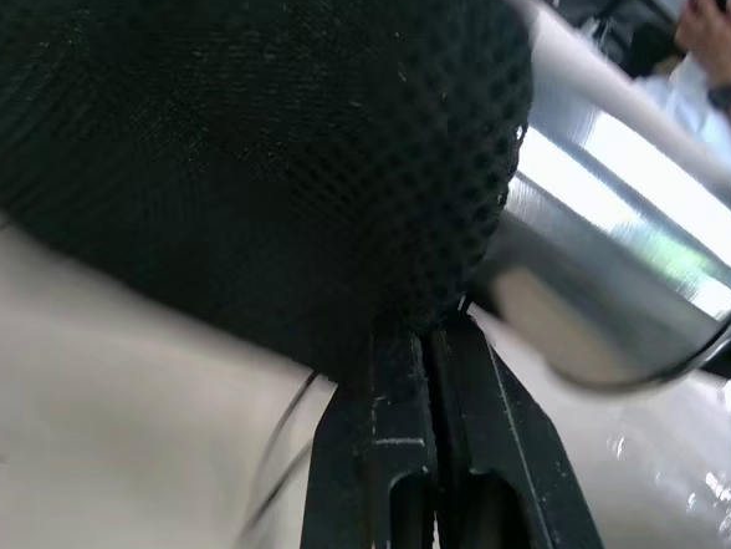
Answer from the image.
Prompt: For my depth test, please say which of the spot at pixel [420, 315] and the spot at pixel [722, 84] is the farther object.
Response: the spot at pixel [722, 84]

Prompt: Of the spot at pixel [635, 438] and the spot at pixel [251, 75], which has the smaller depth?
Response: the spot at pixel [251, 75]

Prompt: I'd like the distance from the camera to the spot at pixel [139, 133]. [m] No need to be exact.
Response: 0.09 m

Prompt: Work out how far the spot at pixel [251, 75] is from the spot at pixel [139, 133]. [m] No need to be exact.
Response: 0.03 m

